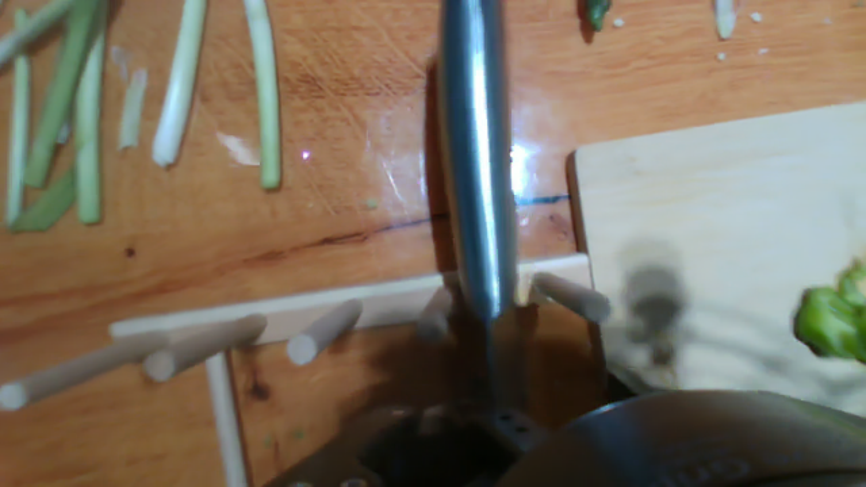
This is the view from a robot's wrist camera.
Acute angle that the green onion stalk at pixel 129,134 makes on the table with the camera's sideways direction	80 degrees
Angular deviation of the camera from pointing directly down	2 degrees
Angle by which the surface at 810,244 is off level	0 degrees
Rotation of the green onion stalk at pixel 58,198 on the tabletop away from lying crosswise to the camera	43 degrees
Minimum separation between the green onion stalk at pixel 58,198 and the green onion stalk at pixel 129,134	23 millimeters
